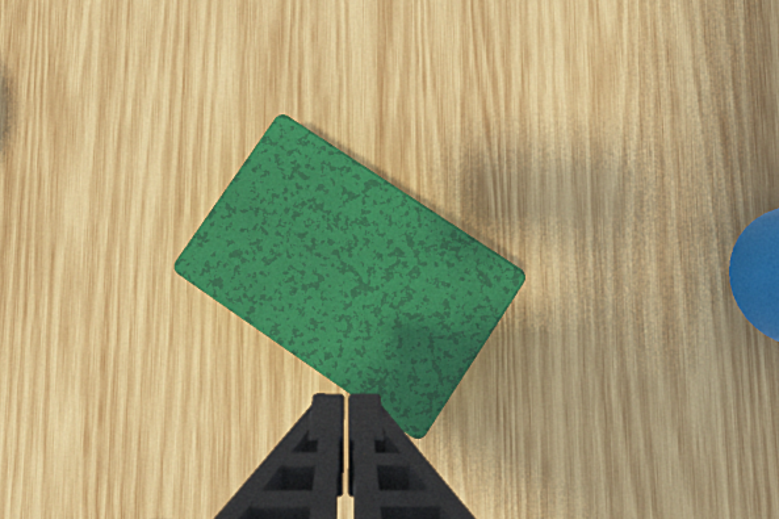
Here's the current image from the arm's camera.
To center the sponge at (x=350, y=273) on the tool axis, the gripper moves 1 millimetre right and 8 millimetres up.
Measured at the fingertips, my distance to pixel (x=494, y=457) is 116 millimetres.
To line up with pixel (x=33, y=409), the gripper must shift left.
The remaining forward travel before the fingers are even with the sponge at (x=350, y=273) is 79 millimetres.
